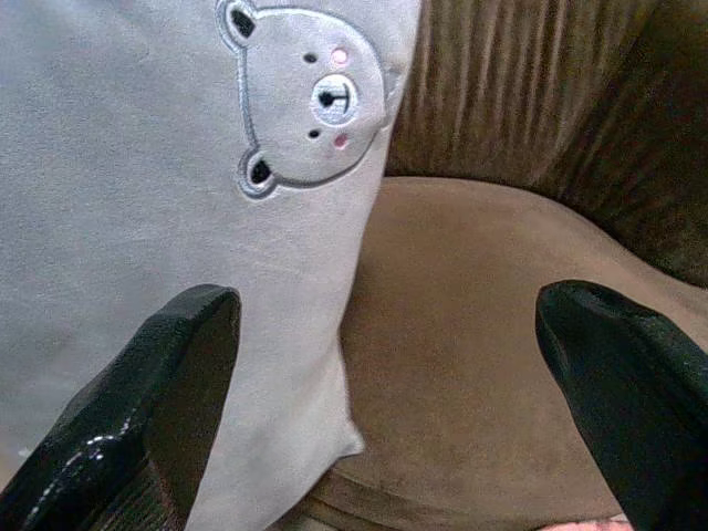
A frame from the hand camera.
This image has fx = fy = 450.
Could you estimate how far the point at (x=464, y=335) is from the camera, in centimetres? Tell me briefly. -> The camera sees the point at (x=464, y=335) at a depth of 50.5 centimetres.
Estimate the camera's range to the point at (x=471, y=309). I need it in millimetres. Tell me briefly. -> From the viewpoint of this photo, the point at (x=471, y=309) is 533 millimetres away.
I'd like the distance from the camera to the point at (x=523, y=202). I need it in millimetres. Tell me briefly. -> Measured from the camera, the point at (x=523, y=202) is 754 millimetres away.
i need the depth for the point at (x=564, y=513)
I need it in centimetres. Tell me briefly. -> The z-distance from the camera to the point at (x=564, y=513) is 45.1 centimetres.
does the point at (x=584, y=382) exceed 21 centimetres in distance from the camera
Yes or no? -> no
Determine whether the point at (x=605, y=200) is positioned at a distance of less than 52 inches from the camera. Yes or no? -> yes
